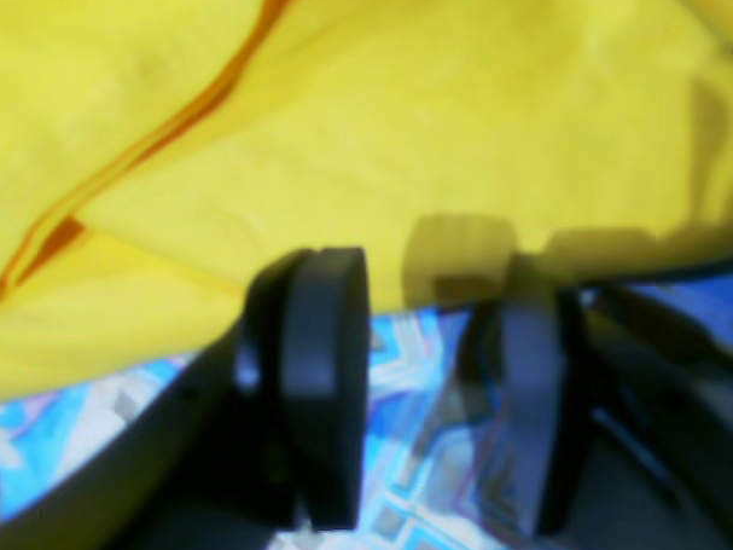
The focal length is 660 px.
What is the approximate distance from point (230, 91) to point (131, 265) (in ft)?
0.184

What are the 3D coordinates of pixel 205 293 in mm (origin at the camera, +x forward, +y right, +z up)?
(186, -43, -5)

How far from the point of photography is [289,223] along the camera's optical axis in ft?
0.584

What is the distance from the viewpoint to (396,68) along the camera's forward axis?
17.3 centimetres

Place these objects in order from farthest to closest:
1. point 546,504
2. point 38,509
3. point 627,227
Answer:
point 627,227 > point 546,504 > point 38,509

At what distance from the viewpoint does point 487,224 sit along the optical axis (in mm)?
162

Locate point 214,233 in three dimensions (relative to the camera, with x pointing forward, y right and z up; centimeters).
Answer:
(18.5, -4.0, 1.1)

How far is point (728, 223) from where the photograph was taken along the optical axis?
14.5 cm

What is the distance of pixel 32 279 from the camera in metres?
0.207

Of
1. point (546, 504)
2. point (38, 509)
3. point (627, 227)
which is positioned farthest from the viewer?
point (627, 227)

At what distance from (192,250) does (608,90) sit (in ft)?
0.377

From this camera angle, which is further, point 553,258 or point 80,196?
point 80,196

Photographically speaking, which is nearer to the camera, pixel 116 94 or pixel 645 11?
pixel 645 11

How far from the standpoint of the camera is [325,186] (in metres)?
0.176

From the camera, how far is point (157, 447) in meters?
0.075

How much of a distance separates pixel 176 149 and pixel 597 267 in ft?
0.384

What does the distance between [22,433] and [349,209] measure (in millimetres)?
123

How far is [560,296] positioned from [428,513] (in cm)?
9.1

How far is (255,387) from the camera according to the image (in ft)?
0.278

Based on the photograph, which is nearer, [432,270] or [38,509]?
[38,509]

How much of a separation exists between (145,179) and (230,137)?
0.093 feet

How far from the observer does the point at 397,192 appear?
0.557 feet

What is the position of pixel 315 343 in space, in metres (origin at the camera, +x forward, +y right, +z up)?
(0.084, -0.006, -0.009)
